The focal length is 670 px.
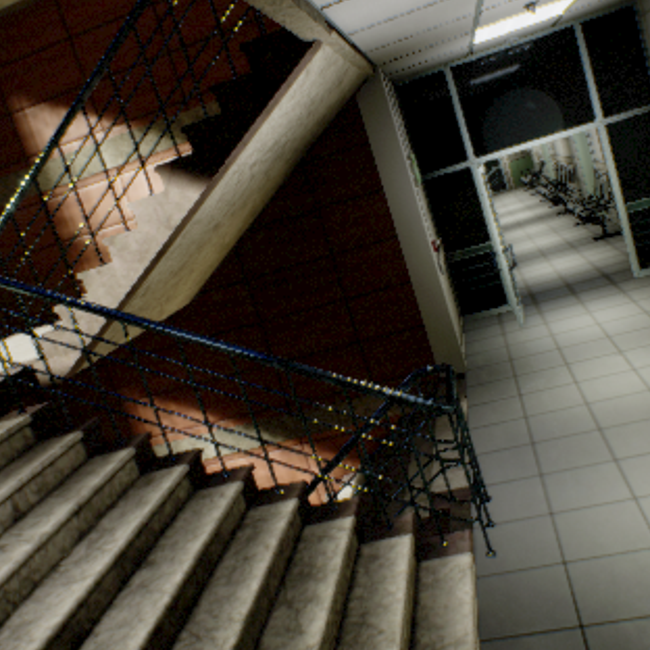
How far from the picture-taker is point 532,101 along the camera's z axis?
320 inches

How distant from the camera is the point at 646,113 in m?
7.92

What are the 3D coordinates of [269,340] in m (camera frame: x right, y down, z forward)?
(-0.61, 0.16, 7.49)

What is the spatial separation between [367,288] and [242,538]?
3.90 metres

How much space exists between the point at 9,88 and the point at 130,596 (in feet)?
20.4

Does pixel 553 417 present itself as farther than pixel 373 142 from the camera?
No

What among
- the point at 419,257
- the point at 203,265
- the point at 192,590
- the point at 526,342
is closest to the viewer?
the point at 192,590

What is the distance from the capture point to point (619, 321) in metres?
7.11

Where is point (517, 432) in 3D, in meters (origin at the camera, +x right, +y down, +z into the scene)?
(1.56, 0.85, 5.41)

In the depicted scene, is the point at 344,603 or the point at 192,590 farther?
the point at 344,603

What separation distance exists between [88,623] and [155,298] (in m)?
3.14

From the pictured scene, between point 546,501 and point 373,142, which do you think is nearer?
point 546,501

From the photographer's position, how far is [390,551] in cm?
374

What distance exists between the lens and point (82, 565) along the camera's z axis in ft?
10.3

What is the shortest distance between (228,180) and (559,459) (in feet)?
10.1

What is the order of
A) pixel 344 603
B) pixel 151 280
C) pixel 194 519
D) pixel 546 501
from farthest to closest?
1. pixel 151 280
2. pixel 546 501
3. pixel 194 519
4. pixel 344 603

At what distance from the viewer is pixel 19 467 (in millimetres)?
3707

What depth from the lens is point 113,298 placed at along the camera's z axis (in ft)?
15.4

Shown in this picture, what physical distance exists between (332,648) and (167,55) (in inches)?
233

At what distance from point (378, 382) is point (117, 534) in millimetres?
4368

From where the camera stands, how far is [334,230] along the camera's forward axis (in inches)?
276

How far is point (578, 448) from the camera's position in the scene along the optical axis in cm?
485

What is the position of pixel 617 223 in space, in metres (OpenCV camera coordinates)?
(5.37, -1.87, 12.04)
